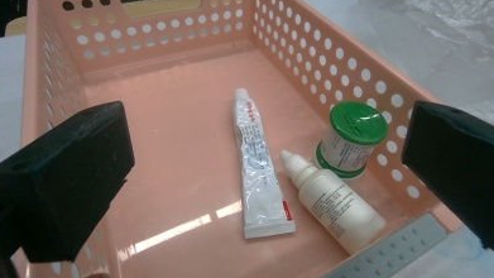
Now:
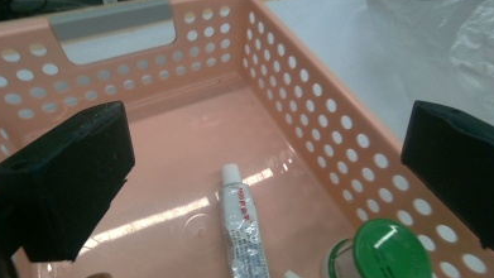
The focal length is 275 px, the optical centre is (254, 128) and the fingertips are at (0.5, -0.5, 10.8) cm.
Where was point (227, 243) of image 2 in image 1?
[237, 136]
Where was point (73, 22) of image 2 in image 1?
out of view
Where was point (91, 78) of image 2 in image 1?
[137, 31]
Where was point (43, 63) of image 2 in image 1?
[107, 13]
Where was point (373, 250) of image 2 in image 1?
[345, 117]
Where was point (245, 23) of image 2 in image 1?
out of view
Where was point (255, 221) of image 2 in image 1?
[260, 122]
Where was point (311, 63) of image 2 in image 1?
[312, 15]
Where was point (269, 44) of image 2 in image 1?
[272, 5]
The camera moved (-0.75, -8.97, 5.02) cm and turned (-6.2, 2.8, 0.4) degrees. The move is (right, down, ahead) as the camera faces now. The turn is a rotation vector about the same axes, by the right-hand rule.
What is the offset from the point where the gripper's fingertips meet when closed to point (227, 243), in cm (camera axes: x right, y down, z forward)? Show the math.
Match in image 1: (237, 136)
Lens distortion: small
Without the rotation = (237, 136) rotated by (6.2, -2.8, -0.4) degrees = (223, 106)
Disparity in y = 106 - 243 = -137 px
Pixels from centre = 106 - 128 = -22 px
Depth = (focal length × move down - pixels from centre × move ahead) / disparity = (275 × (-8.97) - (-22) × 5.02) / (-137) = (-2466.75 - (-110.44)) / (-137) = -2356.31 / (-137) = 17.2 cm
Right of the camera = (x - centre x) × depth / focal length = (227 - 254) × 17.2 / 275 = -1.7 cm
Down from the camera = (y - centre y) × depth / focal length = (243 - 128) × 17.2 / 275 = 7.2 cm
From the fingertips = (right, down, depth) - fingertips = (-1.7, 7.2, 17.2) - (0.5, -0.5, 10.8) = (-2.2, 7.7, 6.4) cm
Between the fingers? no
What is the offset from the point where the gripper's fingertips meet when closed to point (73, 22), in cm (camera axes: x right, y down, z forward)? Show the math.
Match in image 1: out of view, so can't triangulate
Depth by eye ≈ 17.9 cm
Right of the camera ≈ -11.9 cm
Down from the camera ≈ -7.0 cm
From the fingertips = (right, down, depth) - fingertips = (-11.9, -7.0, 17.9) - (0.5, -0.5, 10.8) = (-12.4, -6.5, 7.1) cm
Between the fingers? no
